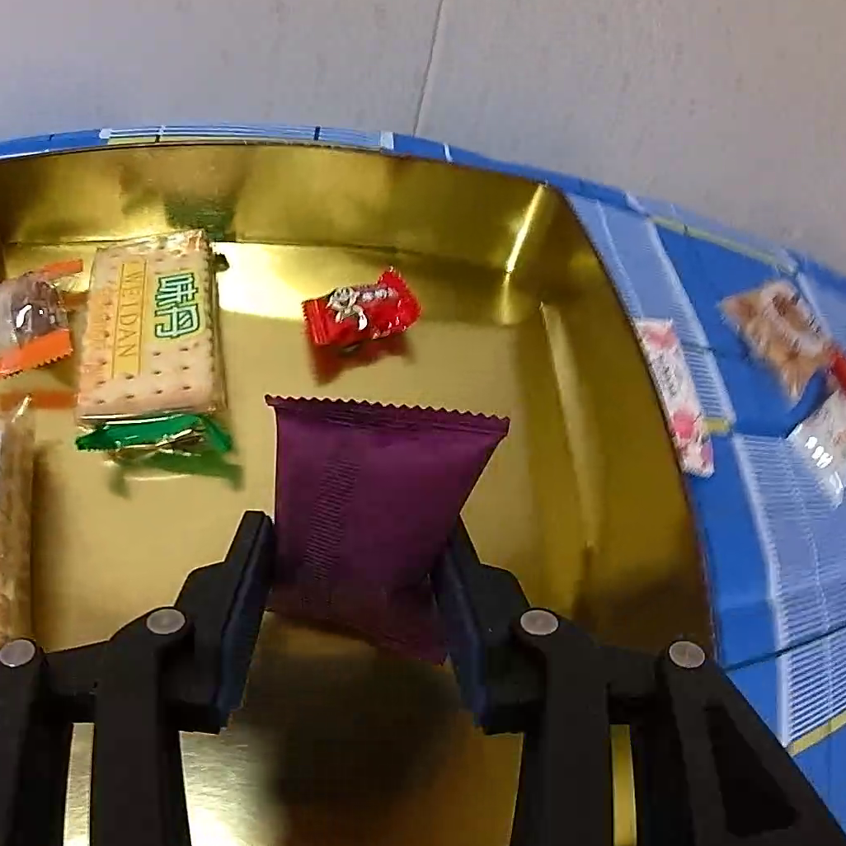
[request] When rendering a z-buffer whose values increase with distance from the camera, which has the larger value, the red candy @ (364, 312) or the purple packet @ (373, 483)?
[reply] the red candy
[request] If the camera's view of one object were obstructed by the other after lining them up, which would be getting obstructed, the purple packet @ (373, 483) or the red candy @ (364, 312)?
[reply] the red candy
